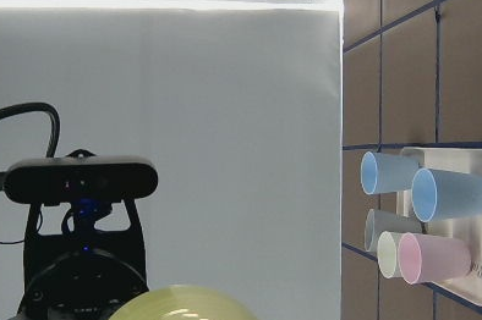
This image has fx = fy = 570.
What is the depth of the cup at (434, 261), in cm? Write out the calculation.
Physical span ≈ 6.6 cm
Opposite edges: (434, 236), (434, 281)
Span in pixels = 281 − 236 = 45 px
Distance from the camera = focal length × physical span / span in pixels = 570 × 6.6 / 45 = 83.6 cm
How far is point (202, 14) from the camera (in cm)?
237.2
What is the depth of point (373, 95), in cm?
121.1
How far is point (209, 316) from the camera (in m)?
0.180
